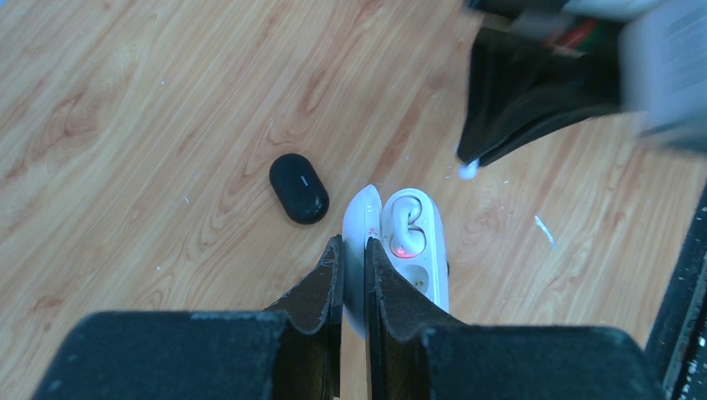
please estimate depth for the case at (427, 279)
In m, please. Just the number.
0.147

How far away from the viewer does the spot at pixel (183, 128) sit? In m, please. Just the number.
0.346

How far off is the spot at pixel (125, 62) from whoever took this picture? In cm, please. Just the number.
36.3

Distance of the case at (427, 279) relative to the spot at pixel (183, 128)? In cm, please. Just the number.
29.9

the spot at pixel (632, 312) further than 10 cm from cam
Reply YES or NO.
YES

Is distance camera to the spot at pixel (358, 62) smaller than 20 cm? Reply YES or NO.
NO

